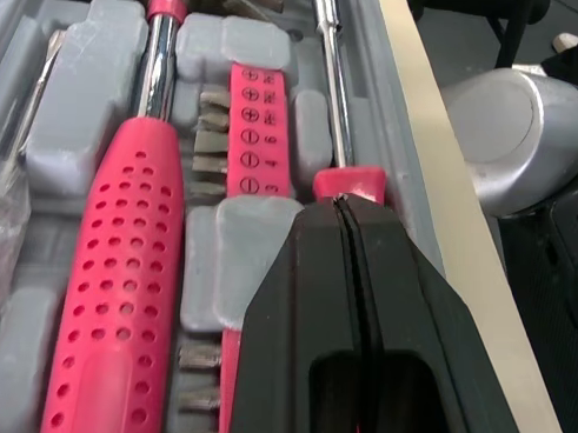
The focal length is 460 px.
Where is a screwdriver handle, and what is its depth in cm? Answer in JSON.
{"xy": [107, 386], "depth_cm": 8.4}
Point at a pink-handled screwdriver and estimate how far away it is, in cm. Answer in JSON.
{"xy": [347, 178], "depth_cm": 11.8}
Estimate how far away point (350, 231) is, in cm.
7.8
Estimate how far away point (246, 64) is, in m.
0.14
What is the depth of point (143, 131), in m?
0.12
